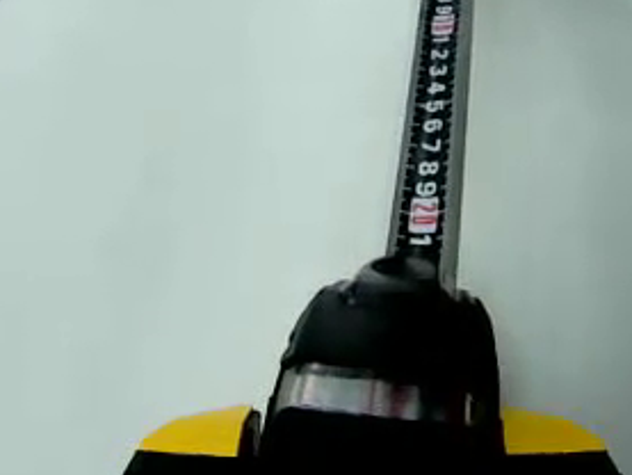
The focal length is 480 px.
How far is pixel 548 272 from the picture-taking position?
0.173 m

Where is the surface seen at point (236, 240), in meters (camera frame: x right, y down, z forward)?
(-0.033, 0.002, 0.200)

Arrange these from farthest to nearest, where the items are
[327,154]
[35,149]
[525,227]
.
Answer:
[35,149] > [327,154] > [525,227]

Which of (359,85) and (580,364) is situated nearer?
(580,364)

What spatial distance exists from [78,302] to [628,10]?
33.2 cm

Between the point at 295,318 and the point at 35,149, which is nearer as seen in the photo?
the point at 295,318

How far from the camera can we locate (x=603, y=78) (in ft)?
0.660

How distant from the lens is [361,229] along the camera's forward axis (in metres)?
0.193

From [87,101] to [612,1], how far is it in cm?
31.4

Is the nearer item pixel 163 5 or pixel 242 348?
pixel 242 348

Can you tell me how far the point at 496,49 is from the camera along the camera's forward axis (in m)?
0.217

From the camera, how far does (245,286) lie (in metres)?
0.192

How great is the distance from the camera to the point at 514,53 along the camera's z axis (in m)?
0.214

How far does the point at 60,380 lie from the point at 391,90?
0.201 m

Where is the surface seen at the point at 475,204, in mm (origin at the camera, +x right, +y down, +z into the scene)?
(65, -13, 189)

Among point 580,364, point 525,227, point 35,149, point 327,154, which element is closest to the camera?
point 580,364

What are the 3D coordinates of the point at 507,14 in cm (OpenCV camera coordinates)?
(10.1, -12.0, 22.6)

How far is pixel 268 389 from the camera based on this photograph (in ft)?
0.576

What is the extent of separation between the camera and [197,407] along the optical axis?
0.175 meters

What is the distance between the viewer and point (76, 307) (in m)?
0.199

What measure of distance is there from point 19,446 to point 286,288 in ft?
0.482

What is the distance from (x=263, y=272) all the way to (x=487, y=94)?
0.423ft

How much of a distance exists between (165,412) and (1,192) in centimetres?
16.4
